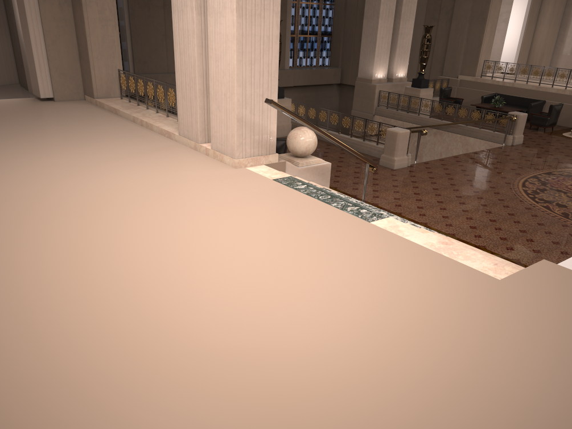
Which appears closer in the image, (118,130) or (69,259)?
(69,259)

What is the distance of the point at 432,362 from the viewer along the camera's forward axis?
3178 mm

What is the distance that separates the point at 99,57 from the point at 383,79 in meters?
9.84

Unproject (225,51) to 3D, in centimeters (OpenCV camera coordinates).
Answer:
(-80, -212, 688)

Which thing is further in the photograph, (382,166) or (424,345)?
(382,166)

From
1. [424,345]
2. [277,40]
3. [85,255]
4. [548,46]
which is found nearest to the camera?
[424,345]

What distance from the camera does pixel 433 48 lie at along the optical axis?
21009 millimetres

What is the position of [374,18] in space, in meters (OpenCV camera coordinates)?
(2.85, -6.23, 16.91)

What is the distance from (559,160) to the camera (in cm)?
1266

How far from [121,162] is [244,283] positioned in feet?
13.0

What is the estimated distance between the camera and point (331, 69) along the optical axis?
80.8 feet

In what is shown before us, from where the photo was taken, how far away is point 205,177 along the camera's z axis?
22.1 feet

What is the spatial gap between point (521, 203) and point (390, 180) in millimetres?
2487

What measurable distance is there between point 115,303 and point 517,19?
2303 cm

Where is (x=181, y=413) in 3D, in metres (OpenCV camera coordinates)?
(-0.58, 1.09, 2.65)

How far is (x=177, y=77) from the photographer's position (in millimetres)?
8093

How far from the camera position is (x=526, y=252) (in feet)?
23.9

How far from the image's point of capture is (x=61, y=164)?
23.0ft

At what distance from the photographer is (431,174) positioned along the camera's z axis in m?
11.0

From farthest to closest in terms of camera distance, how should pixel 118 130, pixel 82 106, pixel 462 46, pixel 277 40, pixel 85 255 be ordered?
pixel 462 46
pixel 82 106
pixel 118 130
pixel 277 40
pixel 85 255

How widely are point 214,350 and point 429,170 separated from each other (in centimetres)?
902

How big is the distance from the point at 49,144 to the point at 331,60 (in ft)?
64.2

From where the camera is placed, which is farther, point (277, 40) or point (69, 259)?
point (277, 40)
